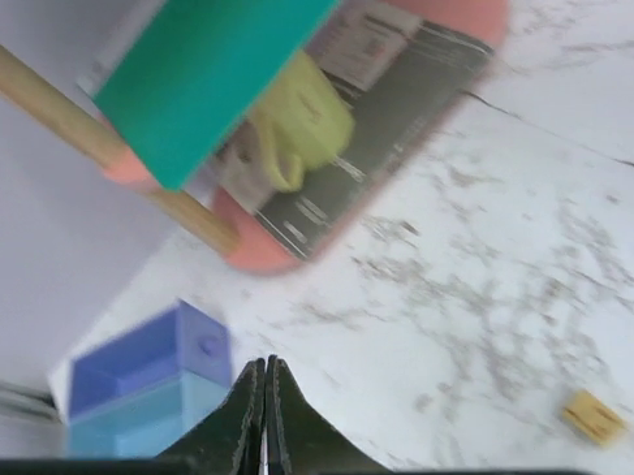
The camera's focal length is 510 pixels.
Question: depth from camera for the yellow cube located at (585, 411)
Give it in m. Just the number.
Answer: 0.334

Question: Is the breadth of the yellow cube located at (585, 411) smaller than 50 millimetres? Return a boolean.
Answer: true

